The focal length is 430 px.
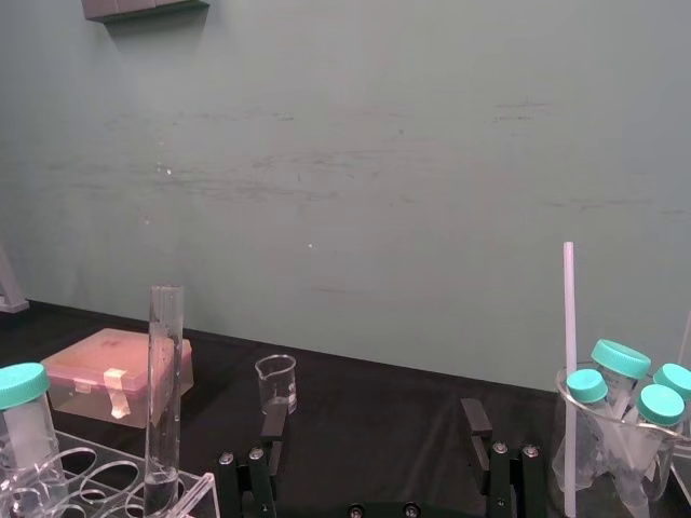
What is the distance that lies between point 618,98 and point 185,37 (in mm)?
734

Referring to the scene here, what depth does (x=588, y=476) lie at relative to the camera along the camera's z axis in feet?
0.953

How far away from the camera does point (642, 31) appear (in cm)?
55.0

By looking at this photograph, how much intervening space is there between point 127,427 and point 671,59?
77.0cm

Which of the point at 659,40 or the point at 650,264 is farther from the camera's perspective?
the point at 650,264

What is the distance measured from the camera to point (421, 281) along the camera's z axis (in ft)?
2.480

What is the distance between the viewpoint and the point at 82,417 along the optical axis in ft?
1.372

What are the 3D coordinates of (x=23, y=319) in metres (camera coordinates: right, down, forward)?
(-0.503, 0.083, 0.649)

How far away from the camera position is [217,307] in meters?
0.951

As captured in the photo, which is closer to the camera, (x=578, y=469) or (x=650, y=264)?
(x=578, y=469)

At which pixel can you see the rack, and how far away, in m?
(193, 487), 0.239 m

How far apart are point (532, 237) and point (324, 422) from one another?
0.451 metres

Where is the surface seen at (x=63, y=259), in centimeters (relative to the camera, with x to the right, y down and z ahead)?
(-74.4, -1.6, 109.5)

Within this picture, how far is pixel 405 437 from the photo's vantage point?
0.382 metres

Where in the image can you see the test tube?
[162, 387]

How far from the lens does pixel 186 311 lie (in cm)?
99.3

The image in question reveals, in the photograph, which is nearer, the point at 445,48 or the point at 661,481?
the point at 661,481

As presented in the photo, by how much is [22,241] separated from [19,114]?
0.337 m

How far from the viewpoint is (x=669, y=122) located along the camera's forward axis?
0.566m
